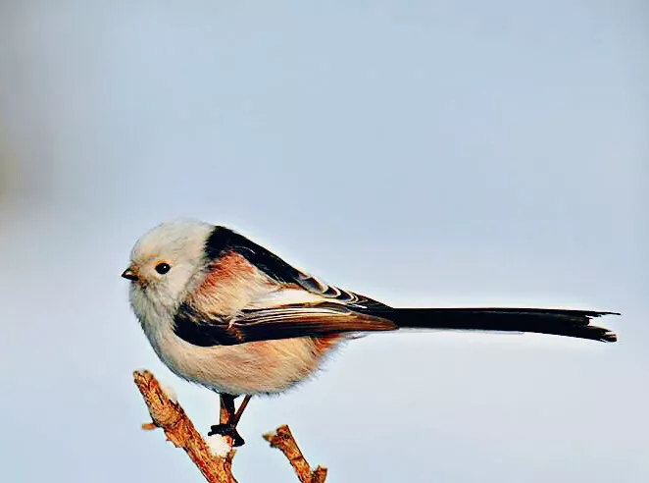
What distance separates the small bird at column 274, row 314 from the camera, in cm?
39.7 centimeters
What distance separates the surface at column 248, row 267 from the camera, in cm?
40.4 centimeters
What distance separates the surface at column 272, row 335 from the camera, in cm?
39.6 centimeters
